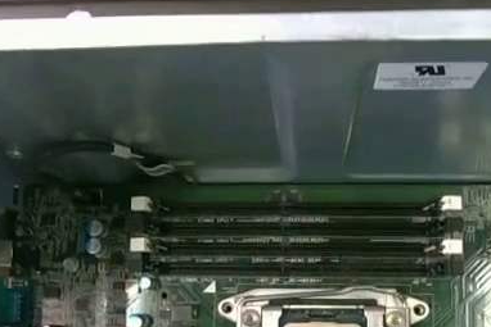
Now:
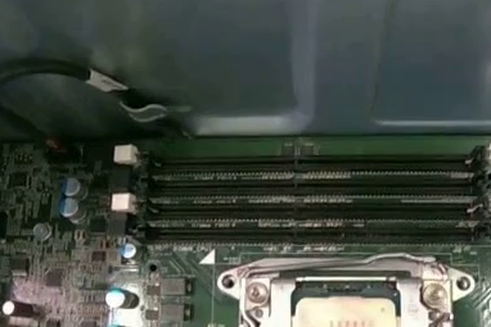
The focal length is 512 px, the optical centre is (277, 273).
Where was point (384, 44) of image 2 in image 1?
[350, 134]
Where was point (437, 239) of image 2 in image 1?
[399, 273]
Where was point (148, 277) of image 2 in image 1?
[160, 303]
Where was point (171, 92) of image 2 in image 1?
[179, 157]
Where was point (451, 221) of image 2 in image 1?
[411, 257]
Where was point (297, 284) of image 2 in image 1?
[283, 310]
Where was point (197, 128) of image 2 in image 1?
[200, 177]
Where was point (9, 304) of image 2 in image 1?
out of view
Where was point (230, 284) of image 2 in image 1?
[228, 309]
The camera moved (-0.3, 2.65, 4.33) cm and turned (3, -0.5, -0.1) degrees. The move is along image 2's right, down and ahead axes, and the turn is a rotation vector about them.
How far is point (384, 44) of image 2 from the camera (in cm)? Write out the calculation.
Match in image 1: (350, 134)
Lens distortion: small
Corrected for the turn = (350, 134) rotated by (-3, 0.5, 0.1) degrees = (354, 162)
Parallax in y = 162 - 44 = 118 px
Pixels from centre = 162 - 273 = -111 px
Depth = (focal length * move down - pixels from centre * move ahead) / parallax = (512 * 2.65 - (-111) * 4.33) / 118 = (1356.8 - (-480.63)) / 118 = 1837.43 / 118 = 15.6 cm
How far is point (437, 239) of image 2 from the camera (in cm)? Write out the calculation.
Match in image 1: (399, 273)
Lens distortion: small
Corrected for the turn = (399, 273) rotated by (-3, 0.5, 0.1) degrees = (404, 300)
Parallax in y = 300 - 239 = 61 px
Pixels from centre = 300 - 273 = 27 px
Depth = (focal length * move down - pixels from centre * move ahead) / parallax = (512 * 2.65 - 27 * 4.33) / 61 = (1356.8 - 116.91) / 61 = 1239.89 / 61 = 20.3 cm
